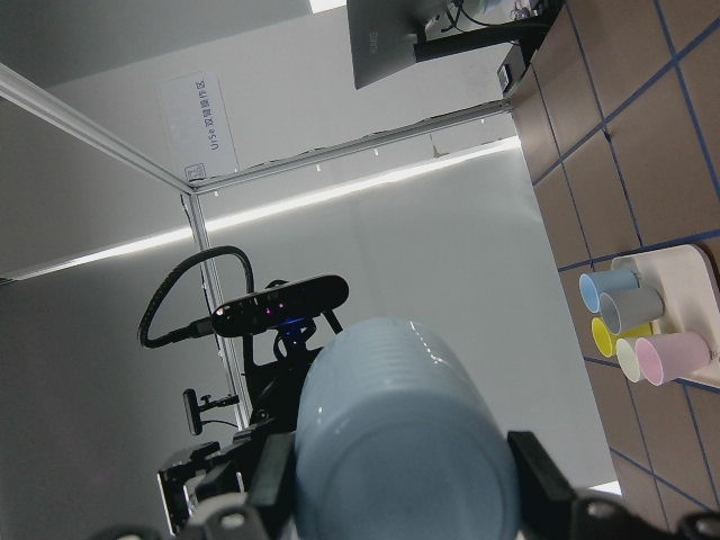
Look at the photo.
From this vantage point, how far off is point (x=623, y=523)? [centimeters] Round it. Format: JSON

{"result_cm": 10}

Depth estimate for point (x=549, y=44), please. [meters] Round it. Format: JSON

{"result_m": 1.07}

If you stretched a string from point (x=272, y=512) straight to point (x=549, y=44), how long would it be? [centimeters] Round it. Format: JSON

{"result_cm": 116}

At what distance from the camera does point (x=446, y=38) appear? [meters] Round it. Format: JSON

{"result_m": 1.18}

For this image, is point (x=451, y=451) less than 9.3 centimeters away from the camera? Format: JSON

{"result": false}

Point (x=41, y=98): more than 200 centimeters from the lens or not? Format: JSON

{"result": false}

